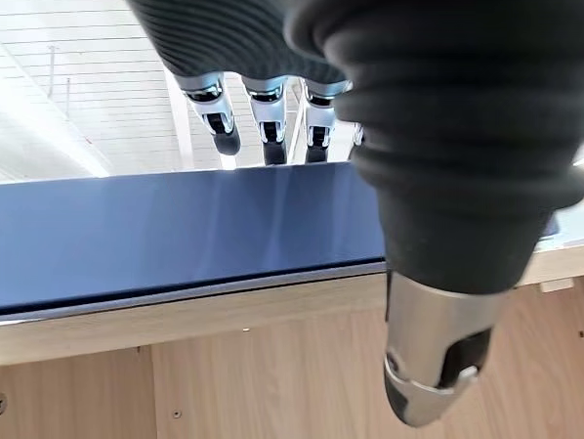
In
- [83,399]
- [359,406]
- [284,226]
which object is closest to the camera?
[284,226]

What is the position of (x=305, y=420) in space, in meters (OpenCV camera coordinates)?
(0.018, 0.270, 0.395)

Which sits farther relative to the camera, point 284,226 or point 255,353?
point 255,353

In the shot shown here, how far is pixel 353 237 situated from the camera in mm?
121

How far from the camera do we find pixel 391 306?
0.222 feet

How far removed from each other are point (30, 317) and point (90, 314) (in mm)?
20

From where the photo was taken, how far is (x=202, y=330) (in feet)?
0.457

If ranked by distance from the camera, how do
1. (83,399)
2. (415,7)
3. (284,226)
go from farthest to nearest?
(83,399) → (284,226) → (415,7)

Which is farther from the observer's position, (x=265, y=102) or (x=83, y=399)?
(x=83, y=399)

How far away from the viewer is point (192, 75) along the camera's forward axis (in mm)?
95

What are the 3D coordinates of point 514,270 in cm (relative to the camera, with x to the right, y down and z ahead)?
(4.0, 0.9, 5.4)

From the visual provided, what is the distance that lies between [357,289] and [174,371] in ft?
1.212

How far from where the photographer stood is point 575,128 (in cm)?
4.3

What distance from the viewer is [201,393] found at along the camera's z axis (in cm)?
40.1

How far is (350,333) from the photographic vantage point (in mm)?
440

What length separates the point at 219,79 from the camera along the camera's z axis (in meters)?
0.110

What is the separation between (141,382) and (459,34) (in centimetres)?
45.4

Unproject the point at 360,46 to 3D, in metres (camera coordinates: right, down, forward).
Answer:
(0.011, -0.027, 0.050)

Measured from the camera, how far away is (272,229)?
11.8 cm

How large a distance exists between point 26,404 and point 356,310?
239 millimetres

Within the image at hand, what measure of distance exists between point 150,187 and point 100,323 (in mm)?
66

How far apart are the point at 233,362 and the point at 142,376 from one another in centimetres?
11.5

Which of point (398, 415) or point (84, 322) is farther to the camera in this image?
point (84, 322)
